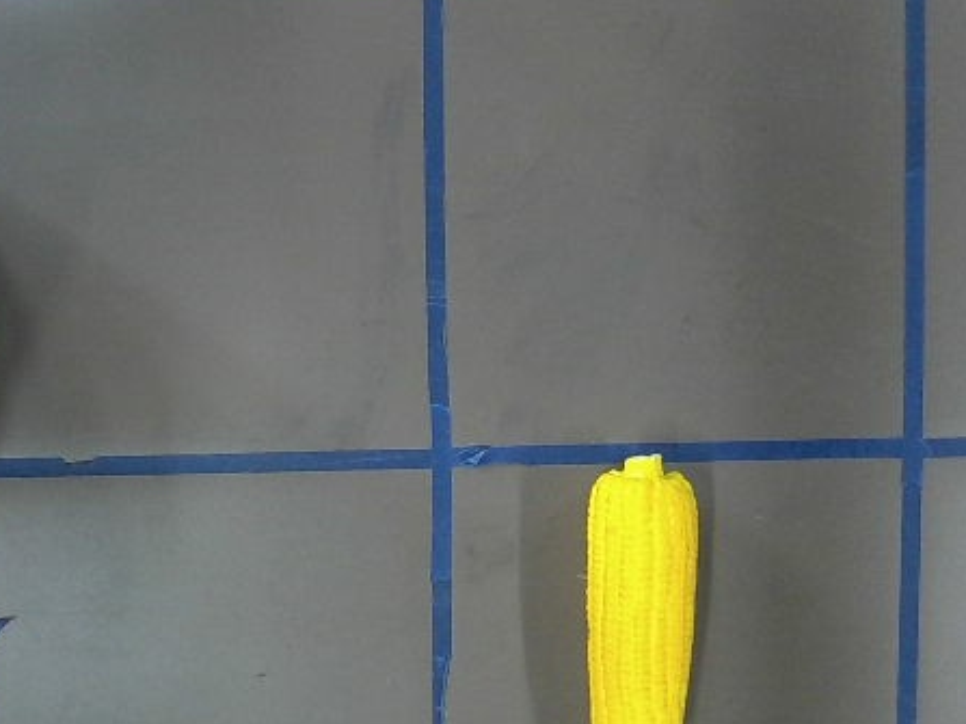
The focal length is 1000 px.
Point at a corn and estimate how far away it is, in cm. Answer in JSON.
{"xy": [642, 508], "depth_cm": 46.0}
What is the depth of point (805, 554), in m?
0.503
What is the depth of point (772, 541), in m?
0.503
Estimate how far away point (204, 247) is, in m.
0.494
